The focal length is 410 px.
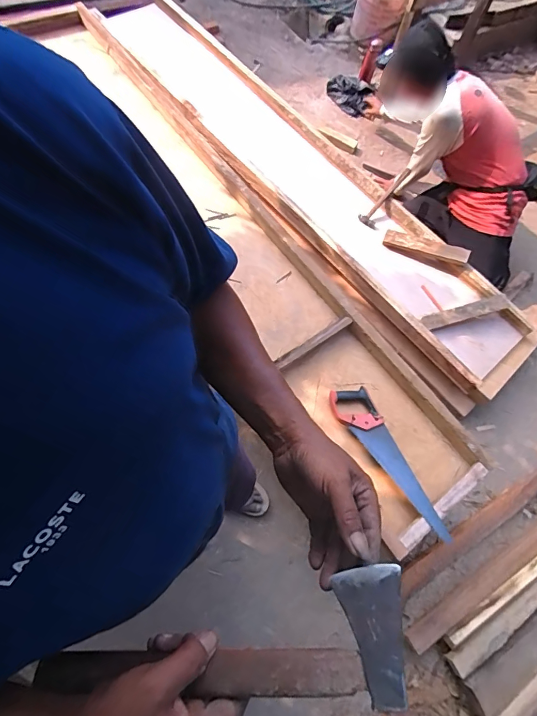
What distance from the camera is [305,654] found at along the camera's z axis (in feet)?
1.125

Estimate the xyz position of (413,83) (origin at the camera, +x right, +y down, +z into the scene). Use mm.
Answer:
(669, -1263, 1864)

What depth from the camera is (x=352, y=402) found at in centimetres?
122.0

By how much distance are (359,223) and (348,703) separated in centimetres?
165.6

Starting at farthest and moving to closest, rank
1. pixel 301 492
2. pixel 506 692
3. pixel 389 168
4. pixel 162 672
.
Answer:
pixel 389 168
pixel 506 692
pixel 301 492
pixel 162 672

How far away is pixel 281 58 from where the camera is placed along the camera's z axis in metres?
2.373

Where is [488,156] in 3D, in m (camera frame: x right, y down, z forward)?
(0.825, -0.755, 1.517)

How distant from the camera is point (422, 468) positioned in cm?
118.9

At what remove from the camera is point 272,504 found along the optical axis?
138.9 centimetres

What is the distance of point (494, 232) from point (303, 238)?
749 mm

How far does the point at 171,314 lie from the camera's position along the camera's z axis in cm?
27.9

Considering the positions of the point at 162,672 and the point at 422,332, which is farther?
the point at 422,332

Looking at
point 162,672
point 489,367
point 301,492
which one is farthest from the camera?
point 489,367

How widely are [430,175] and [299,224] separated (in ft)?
3.106

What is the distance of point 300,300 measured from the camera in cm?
134.4

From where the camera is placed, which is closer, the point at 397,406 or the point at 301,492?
the point at 301,492

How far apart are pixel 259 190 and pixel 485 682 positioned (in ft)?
5.984

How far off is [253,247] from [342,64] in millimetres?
1705

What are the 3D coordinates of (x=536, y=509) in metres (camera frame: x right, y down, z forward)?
(0.948, 0.534, 1.432)

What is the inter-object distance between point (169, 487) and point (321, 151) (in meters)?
1.826

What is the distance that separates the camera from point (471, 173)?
1.580 m

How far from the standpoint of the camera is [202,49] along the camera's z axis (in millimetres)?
2045
